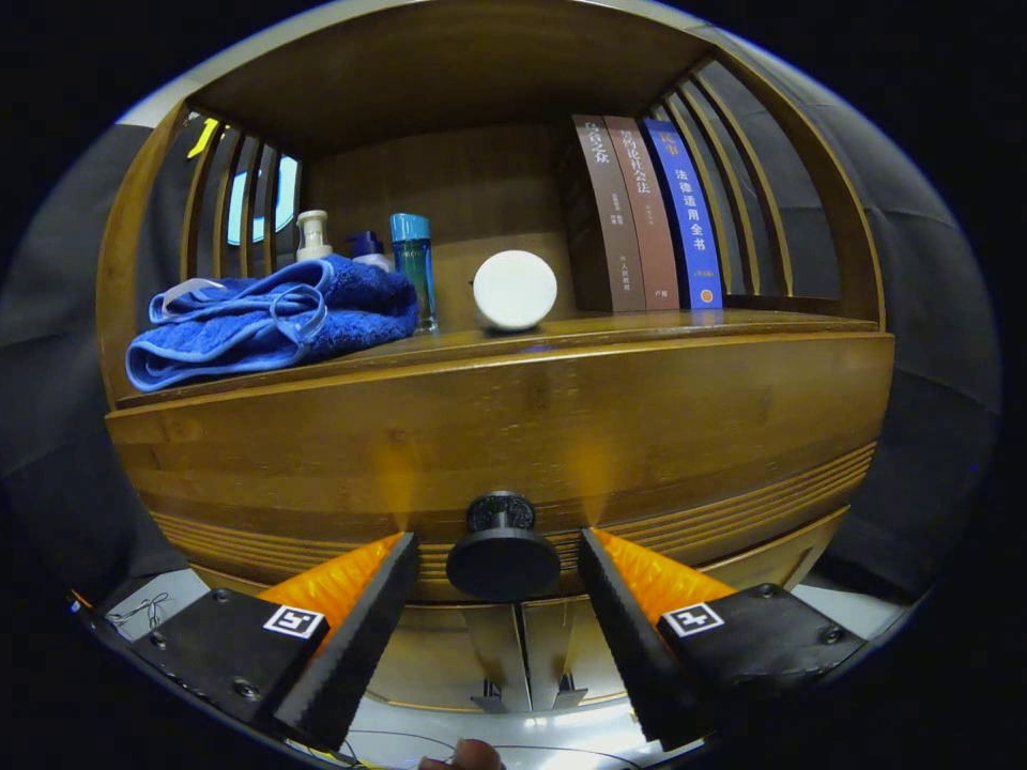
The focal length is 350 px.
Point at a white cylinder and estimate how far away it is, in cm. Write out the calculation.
Position in the image: (517, 281)
Endpoints: (473, 290), (556, 290)
Span in pixels = 556 − 473 = 83 px
Actual span ≈ 3.7 cm
Depth = focal length × actual span / span in pixels = 350 × 3.7 / 83 = 15.6 cm
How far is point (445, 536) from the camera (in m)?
0.141
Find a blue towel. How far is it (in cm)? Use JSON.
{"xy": [203, 333], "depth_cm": 13.6}
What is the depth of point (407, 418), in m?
0.127
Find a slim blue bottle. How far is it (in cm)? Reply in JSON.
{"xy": [412, 252], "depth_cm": 30.7}
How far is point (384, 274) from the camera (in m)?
0.223
